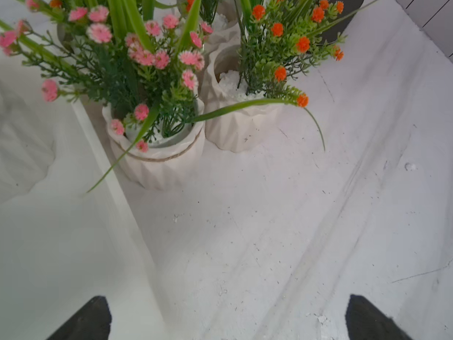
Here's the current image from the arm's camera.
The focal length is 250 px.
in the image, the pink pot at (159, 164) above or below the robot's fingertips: Above.
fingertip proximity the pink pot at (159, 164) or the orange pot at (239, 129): The pink pot.
